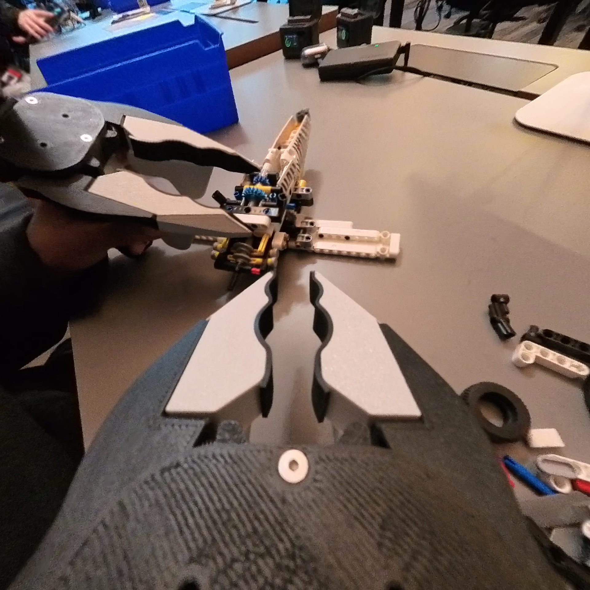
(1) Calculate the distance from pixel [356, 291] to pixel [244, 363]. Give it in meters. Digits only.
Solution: 0.143
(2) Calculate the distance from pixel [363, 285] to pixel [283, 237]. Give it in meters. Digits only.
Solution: 0.076
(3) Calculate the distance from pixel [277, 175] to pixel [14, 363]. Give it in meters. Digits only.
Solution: 0.284
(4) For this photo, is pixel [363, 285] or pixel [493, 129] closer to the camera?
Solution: pixel [363, 285]
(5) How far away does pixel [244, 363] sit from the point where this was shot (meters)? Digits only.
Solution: 0.077
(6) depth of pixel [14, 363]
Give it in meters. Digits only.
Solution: 0.220
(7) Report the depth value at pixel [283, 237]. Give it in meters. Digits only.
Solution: 0.194
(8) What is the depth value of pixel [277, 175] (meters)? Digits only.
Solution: 0.204
